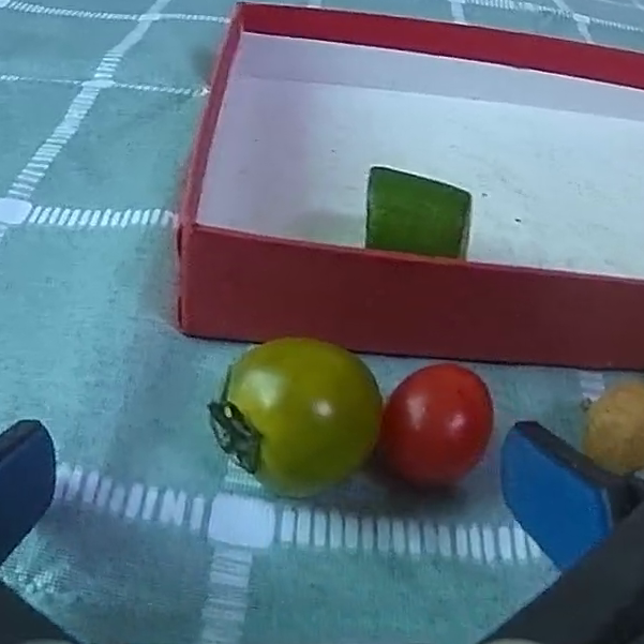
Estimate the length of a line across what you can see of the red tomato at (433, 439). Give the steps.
Actual size ≈ 2.9 cm
Edge pixels: (421, 489), (452, 363)
Size in the image = √((452 − 421)² + (489 − 363)²) = 130 px
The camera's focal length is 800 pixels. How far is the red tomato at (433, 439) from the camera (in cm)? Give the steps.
Depth = focal length × actual size / size in the image = 800 × 2.9 / 130 = 17.8 cm
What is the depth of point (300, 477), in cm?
15.6
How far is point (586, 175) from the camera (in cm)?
30.8
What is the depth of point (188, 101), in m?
0.33
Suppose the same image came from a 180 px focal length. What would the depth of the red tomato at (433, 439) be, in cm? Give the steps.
Depth = focal length × actual size / size in the image = 180 × 2.9 / 130 = 4.0 cm
